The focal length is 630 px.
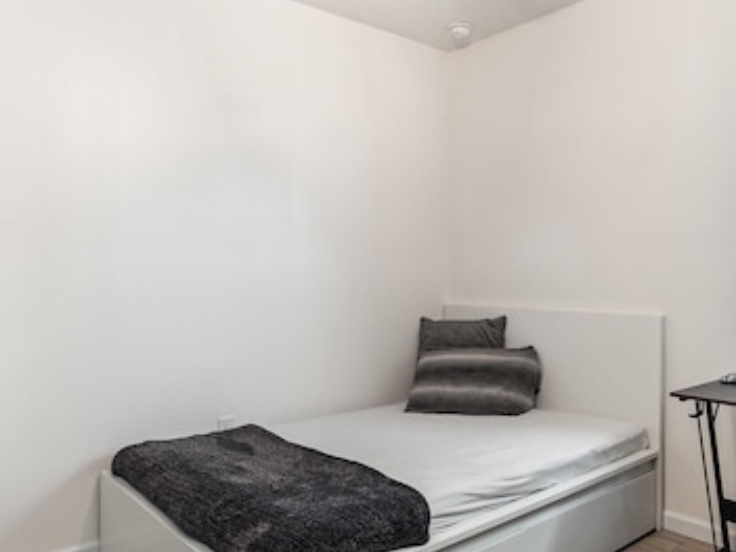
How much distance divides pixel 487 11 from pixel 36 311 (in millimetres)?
2544

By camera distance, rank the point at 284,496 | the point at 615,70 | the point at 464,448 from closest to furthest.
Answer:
the point at 284,496 < the point at 464,448 < the point at 615,70

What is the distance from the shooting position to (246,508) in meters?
1.90

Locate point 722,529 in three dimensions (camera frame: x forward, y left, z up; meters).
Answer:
(2.46, -1.52, -1.09)

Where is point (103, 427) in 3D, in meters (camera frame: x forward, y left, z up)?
(2.83, 1.08, -0.64)

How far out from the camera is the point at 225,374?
310 centimetres

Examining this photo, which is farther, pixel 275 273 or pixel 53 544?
pixel 275 273

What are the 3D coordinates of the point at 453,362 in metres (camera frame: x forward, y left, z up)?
(3.23, -0.46, -0.45)

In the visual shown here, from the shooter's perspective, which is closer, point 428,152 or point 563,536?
point 563,536

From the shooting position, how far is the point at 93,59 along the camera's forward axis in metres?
2.84

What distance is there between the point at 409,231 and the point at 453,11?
1.23m

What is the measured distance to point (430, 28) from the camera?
3.61 m

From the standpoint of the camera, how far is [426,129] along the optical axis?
3.89 metres

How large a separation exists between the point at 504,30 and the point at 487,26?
0.12 m

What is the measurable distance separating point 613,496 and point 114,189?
2.47m

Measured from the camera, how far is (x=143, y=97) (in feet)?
9.65

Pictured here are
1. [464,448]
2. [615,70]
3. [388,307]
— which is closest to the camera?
[464,448]

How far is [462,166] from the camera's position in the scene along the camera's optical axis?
12.7 ft

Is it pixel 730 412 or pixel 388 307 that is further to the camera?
pixel 388 307

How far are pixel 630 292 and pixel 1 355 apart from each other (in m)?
2.67

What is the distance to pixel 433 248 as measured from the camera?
3.89 metres

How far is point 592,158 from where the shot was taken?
122 inches

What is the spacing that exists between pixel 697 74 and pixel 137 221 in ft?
8.34
